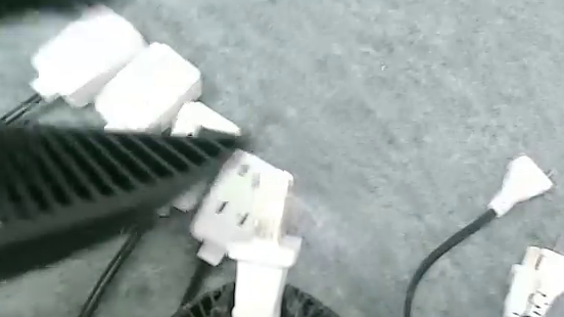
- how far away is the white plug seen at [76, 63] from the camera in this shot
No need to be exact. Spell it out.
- Twenty-three centimetres.
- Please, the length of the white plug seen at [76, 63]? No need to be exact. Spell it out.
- Six centimetres.
